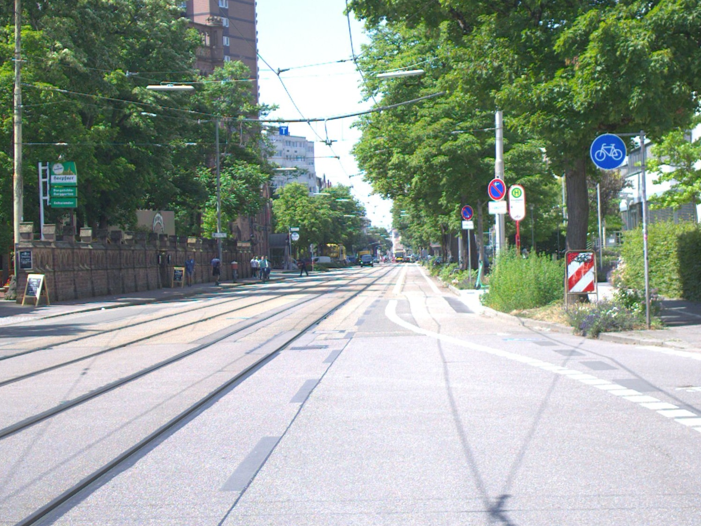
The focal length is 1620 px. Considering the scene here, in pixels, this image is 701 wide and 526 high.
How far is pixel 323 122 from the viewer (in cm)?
5816

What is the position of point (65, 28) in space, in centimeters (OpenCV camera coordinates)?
(-1181, -965, 6698)

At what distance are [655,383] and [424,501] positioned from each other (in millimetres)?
8284

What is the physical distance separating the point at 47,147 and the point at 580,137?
144 feet

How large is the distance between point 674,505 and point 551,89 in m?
18.9

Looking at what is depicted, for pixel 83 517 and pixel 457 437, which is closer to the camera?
pixel 83 517

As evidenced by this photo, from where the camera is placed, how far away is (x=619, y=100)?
2644 cm

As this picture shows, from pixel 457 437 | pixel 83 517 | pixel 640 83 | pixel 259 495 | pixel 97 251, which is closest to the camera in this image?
pixel 83 517

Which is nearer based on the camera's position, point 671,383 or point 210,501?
point 210,501

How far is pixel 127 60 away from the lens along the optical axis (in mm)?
71268

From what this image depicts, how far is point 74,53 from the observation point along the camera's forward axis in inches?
2581

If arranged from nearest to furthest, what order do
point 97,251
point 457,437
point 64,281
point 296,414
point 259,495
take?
point 259,495 < point 457,437 < point 296,414 < point 64,281 < point 97,251

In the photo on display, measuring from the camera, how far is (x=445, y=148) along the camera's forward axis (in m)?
65.7

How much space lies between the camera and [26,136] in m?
62.9

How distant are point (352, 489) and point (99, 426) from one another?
5129mm

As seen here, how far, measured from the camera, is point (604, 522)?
8685 millimetres

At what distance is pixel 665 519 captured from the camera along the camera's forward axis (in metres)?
8.77

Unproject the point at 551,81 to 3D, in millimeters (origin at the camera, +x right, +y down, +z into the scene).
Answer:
(3792, -3403, 30503)

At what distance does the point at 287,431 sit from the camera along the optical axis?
14.0 m

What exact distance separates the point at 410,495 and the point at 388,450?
220 centimetres

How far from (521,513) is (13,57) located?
182ft

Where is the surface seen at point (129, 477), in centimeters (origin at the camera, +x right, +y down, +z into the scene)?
(-155, 149, 1133)

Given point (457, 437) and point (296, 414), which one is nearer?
point (457, 437)
